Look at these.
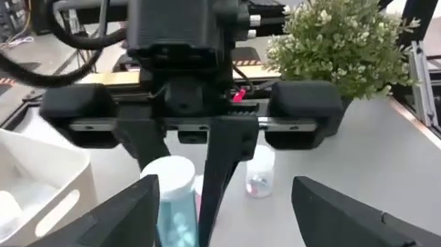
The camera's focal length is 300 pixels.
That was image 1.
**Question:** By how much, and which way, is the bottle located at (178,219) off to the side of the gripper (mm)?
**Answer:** Left 21 millimeters.

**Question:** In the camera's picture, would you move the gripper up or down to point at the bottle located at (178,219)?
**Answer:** Down.

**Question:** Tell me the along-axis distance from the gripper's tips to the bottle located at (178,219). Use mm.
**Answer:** Roughly 28 millimeters.

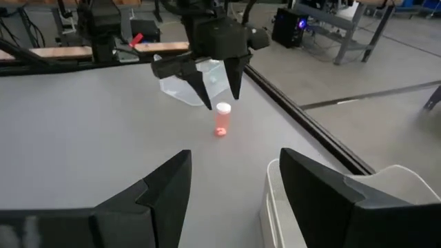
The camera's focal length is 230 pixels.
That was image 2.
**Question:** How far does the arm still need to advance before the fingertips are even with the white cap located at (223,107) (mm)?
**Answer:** Roughly 281 millimeters.

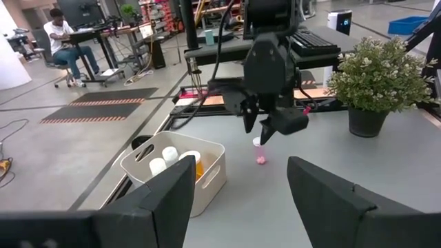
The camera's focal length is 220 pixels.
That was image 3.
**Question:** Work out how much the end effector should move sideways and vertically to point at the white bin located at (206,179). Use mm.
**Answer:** Left 40 millimeters and down 174 millimeters.

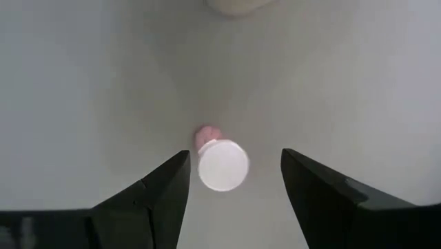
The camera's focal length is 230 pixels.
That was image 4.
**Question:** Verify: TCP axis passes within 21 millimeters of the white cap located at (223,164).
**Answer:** Yes.

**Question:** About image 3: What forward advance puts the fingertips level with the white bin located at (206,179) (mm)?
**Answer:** Roughly 249 millimeters.

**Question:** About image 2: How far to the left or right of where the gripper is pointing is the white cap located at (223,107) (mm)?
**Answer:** Left 3 millimeters.

